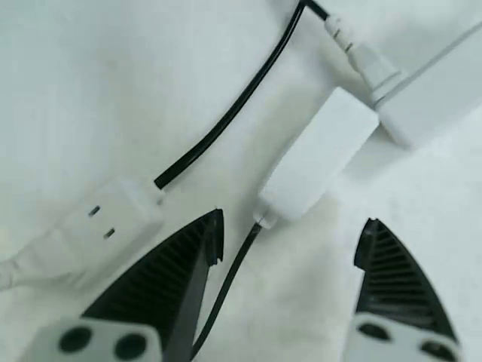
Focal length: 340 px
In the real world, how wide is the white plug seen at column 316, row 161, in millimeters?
approx. 20 mm
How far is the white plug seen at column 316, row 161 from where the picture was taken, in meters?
approx. 0.125 m
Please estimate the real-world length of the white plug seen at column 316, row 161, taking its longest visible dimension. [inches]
approx. 2.0 in
